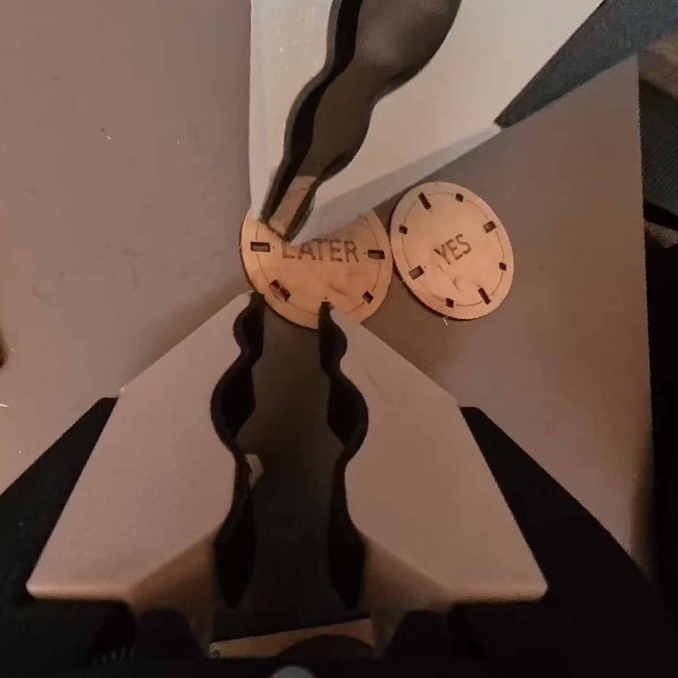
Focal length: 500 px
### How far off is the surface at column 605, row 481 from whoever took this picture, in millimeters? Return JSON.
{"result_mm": 195}

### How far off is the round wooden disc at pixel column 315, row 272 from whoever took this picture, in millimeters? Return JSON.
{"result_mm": 162}

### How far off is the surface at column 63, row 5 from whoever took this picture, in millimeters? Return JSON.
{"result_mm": 149}

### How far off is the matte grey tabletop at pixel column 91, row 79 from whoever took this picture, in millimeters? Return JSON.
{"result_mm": 148}

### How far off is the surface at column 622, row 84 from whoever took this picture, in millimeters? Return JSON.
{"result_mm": 257}

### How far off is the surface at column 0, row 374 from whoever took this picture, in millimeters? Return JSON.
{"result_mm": 120}

